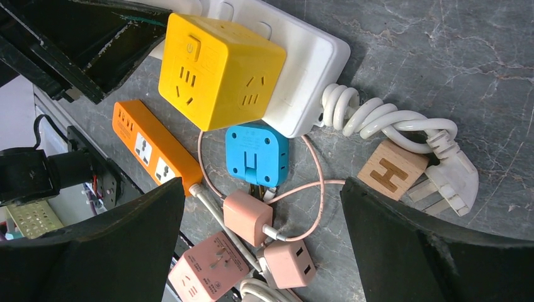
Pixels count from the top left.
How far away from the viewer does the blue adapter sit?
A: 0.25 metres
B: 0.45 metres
A
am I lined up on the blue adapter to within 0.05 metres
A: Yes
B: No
B
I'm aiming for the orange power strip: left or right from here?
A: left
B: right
A
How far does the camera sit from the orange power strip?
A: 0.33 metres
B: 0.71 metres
A
